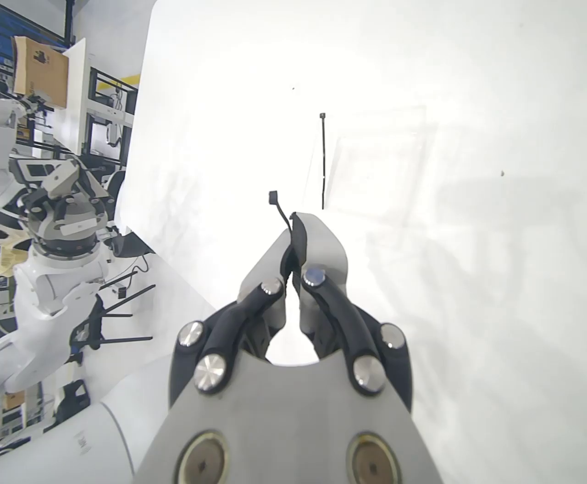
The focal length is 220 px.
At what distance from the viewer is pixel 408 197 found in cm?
20.1

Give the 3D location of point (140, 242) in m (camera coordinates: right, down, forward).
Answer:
(-1.328, 0.102, 1.732)

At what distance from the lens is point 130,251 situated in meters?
1.704

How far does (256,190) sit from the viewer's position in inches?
12.31

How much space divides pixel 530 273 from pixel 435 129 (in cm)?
13.8

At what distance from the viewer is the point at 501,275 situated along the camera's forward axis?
0.541 feet

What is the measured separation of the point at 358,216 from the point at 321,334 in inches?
6.57

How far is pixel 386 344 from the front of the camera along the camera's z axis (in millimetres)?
66

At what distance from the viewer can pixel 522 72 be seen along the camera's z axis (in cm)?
15.8

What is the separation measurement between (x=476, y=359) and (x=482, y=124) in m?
0.194

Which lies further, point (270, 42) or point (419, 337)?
point (270, 42)

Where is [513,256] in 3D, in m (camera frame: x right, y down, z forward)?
(0.167, 0.021, 0.161)

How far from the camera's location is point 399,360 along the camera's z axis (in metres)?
0.063

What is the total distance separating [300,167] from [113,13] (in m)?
3.989

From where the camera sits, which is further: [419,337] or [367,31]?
[367,31]

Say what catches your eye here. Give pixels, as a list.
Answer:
- loose zip tie (324, 156)

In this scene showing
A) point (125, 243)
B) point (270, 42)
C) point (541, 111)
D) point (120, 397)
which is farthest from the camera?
point (125, 243)

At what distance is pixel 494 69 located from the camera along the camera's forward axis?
0.167 metres
